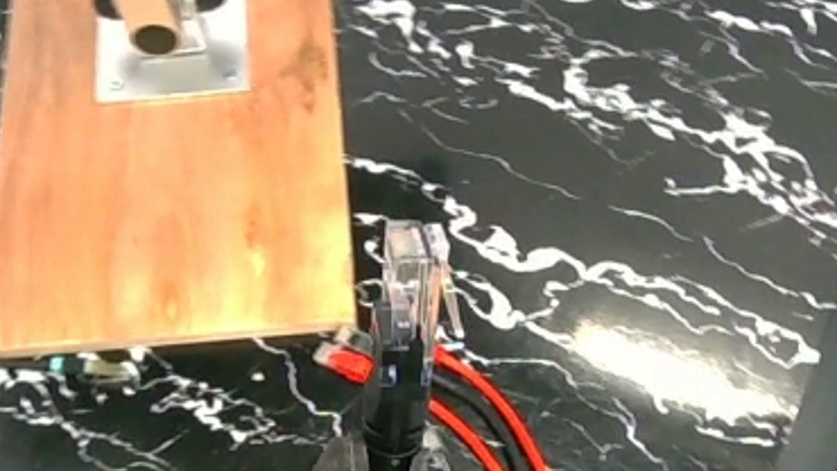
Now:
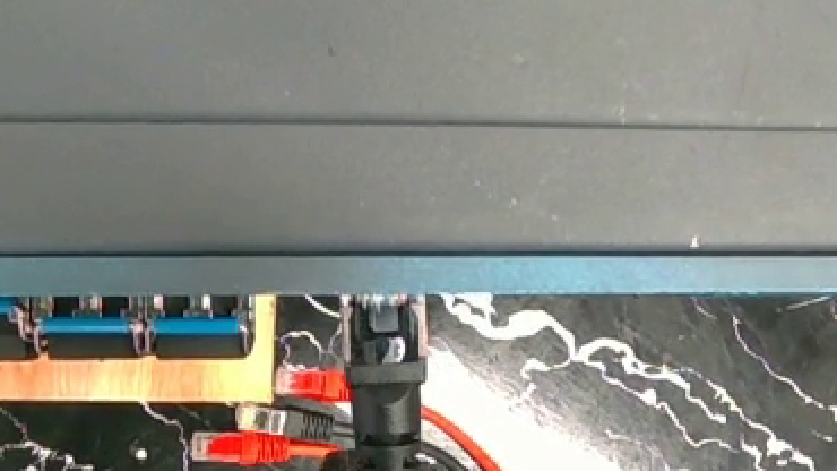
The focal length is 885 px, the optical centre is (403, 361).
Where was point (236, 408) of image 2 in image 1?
[328, 335]
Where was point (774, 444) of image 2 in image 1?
[764, 326]
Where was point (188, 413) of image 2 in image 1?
[292, 343]
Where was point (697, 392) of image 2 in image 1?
[691, 294]
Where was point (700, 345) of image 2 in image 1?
[683, 259]
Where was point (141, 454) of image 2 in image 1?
[258, 376]
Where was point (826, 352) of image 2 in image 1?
[788, 255]
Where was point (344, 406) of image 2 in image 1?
hidden
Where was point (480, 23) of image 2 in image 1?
out of view
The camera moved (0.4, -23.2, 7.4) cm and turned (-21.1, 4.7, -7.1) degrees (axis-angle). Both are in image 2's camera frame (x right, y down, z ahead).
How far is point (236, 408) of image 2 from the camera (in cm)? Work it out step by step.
Same point in image 1: (328, 335)
Lens distortion: small
With the camera's turn undone = (328, 335) rotated by (21.1, -4.7, 7.1) degrees = (270, -28)
Disparity in y = -28 - 408 = -436 px
Pixels from centre = -28 - 361 = -389 px
Depth = (focal length * move down - pixels from centre * move ahead) / disparity = (885 * (-23.2) - (-389) * 7.4) / (-436) = (-20532 - (-2878.6)) / (-436) = -17653.4 / (-436) = 40.5 cm
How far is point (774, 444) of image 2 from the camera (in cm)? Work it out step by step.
Same point in image 1: (764, 326)
Lens distortion: small
With the camera's turn undone = (764, 326) rotated by (21.1, -4.7, 7.1) degrees = (728, 31)
Disparity in y = 31 - 444 = -413 px
Pixels from centre = 31 - 361 = -330 px
Depth = (focal length * move down - pixels from centre * move ahead) / disparity = (885 * (-23.2) - (-330) * 7.4) / (-413) = (-20532 - (-2442)) / (-413) = -18090 / (-413) = 43.8 cm
